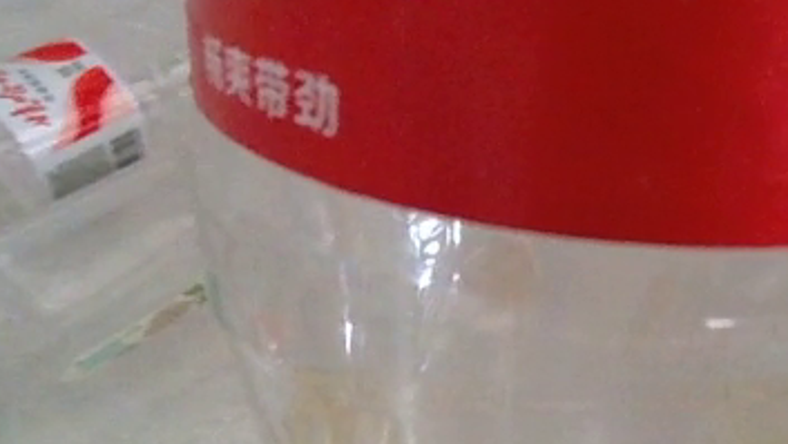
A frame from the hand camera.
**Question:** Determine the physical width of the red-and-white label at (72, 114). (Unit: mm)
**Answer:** About 48 mm

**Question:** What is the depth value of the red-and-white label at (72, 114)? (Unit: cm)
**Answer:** About 35.2 cm

